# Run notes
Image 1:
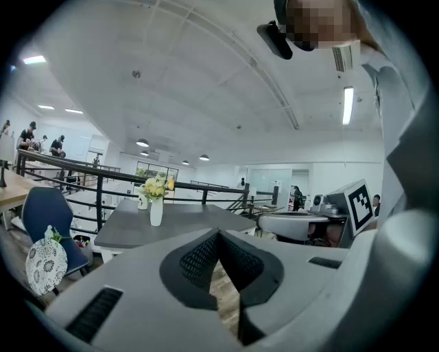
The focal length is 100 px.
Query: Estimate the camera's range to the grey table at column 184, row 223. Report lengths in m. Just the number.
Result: 0.69
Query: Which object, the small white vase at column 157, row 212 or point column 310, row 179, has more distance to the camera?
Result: point column 310, row 179
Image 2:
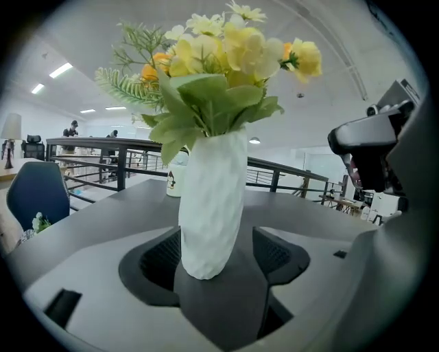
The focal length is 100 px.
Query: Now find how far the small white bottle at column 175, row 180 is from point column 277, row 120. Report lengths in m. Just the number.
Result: 4.84
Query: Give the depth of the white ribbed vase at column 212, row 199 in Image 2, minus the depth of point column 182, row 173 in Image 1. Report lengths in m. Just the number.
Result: -6.06
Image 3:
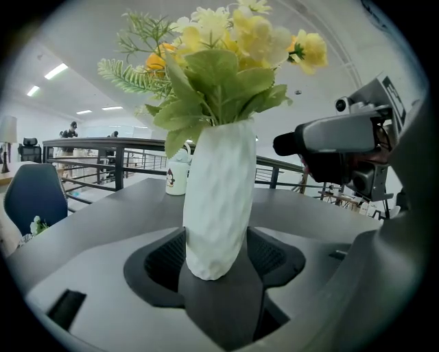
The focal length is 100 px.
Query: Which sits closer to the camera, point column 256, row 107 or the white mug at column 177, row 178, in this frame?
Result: point column 256, row 107
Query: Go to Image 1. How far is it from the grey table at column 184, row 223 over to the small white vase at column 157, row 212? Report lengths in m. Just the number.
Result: 0.22
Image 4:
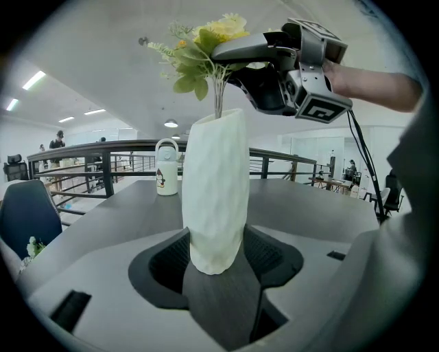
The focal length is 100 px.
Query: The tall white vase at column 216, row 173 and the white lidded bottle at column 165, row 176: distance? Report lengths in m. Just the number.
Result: 0.34
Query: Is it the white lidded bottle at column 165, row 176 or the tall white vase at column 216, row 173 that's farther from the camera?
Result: white lidded bottle
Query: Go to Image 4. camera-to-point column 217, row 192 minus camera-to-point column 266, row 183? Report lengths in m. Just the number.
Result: -0.62
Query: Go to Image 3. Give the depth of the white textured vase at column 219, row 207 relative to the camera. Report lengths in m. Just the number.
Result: 0.08
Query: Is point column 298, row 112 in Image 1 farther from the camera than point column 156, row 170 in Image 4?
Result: yes
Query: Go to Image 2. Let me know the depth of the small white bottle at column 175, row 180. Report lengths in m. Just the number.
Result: 0.38
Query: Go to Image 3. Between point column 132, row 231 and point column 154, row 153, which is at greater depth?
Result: point column 154, row 153
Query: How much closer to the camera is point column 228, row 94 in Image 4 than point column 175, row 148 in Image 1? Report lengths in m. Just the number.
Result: 2.85
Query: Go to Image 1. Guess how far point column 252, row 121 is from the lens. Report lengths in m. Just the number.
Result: 3.42
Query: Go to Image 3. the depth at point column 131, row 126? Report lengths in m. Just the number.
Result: 3.59
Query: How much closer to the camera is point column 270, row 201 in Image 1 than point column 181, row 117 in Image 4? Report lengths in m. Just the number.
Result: 1.09
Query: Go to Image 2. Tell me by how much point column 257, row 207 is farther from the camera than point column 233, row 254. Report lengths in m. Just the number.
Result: 0.27
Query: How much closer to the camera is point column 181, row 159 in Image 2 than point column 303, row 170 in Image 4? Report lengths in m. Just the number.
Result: 3.28
